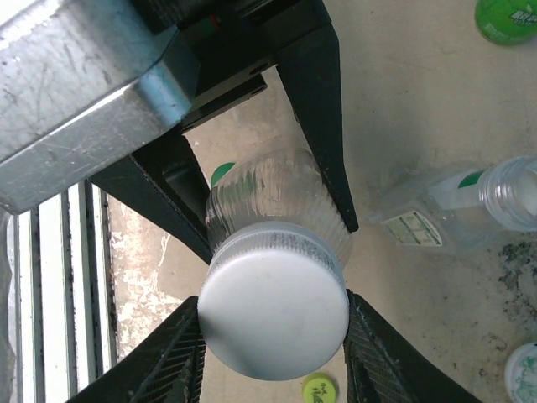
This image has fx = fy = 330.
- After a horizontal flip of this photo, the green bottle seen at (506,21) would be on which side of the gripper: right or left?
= left
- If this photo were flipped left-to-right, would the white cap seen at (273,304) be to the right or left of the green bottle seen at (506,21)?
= right
